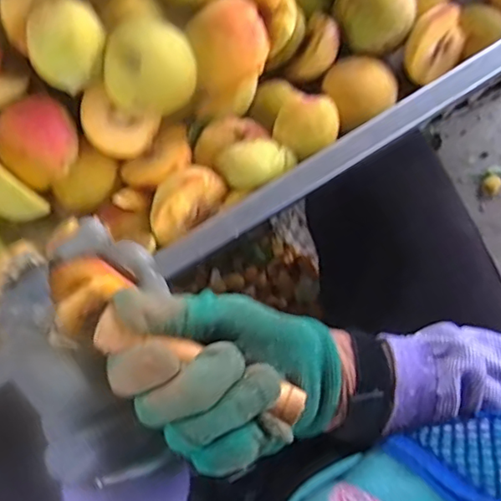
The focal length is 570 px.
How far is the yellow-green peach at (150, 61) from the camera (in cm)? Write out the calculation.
Edges: (150, 16), (150, 116)
Actual span ~ 7.7 cm
Span in the image = 116 - 16 = 100 px
Distance from the camera = focal length * actual span / span in the image = 570 * 7.7 / 100 = 43.9 cm
